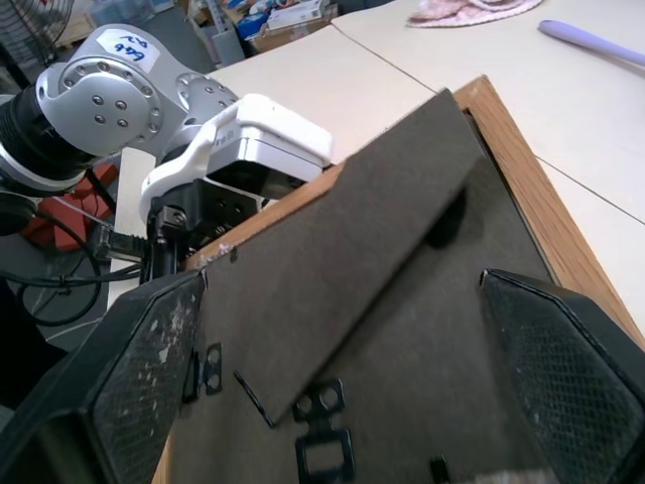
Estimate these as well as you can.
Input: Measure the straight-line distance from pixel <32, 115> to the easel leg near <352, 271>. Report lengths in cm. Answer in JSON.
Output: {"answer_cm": 21.7}
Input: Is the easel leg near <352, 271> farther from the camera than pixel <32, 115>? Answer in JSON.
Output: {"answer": false}
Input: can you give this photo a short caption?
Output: a robot gripper hovers over the back of a wooden picture frame on a white table, with another robot arm beside it.
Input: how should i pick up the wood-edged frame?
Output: hold it gently by its wooden edges
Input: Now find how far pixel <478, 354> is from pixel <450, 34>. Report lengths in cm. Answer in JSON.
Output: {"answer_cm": 55.1}
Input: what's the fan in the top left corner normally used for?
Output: blowing air to keep people cool
